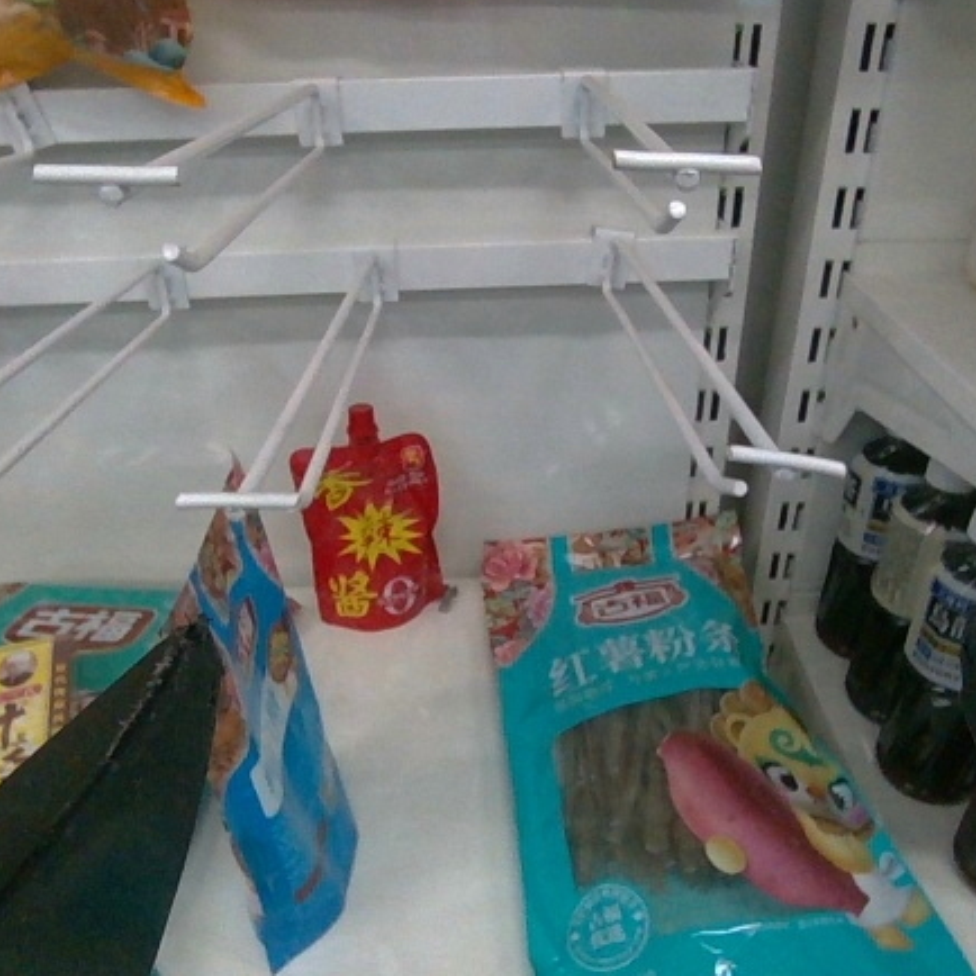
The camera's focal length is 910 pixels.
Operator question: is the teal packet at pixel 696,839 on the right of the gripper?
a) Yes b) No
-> a)
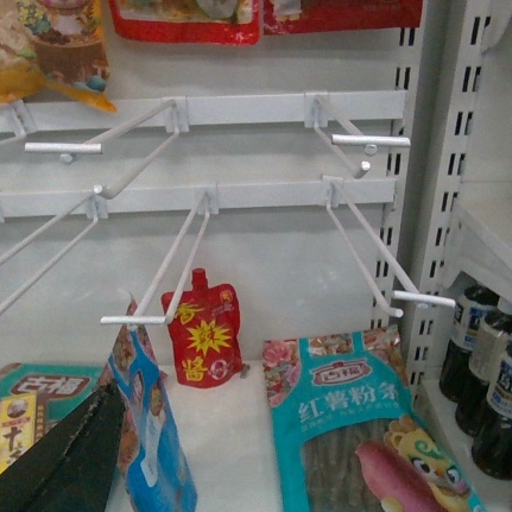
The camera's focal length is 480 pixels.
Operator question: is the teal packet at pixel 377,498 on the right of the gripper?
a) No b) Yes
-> b)
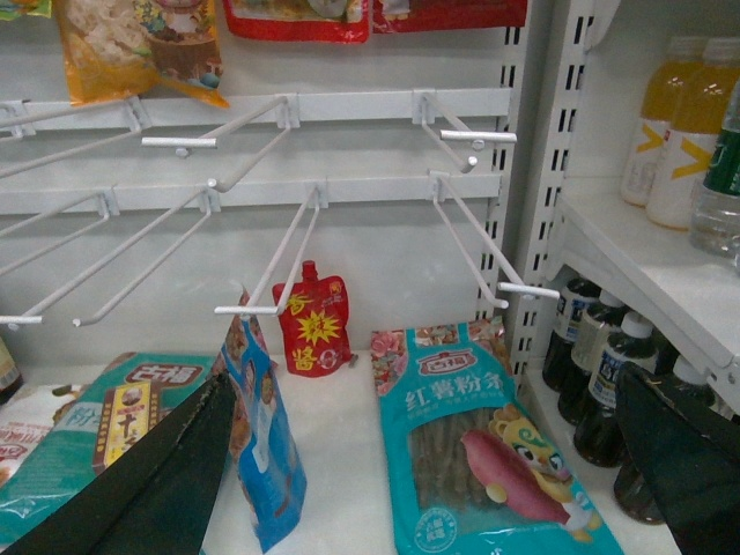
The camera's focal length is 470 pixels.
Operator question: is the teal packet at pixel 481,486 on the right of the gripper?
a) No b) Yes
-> b)
